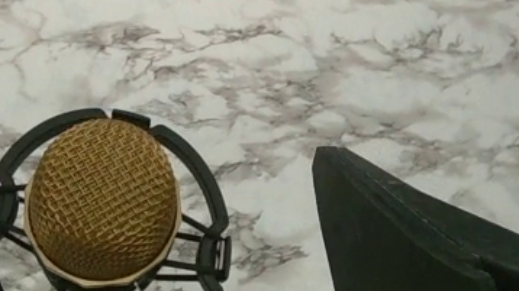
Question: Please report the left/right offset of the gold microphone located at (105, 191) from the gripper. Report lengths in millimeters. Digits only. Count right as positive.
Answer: -15

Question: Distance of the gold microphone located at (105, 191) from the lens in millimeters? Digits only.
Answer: 162

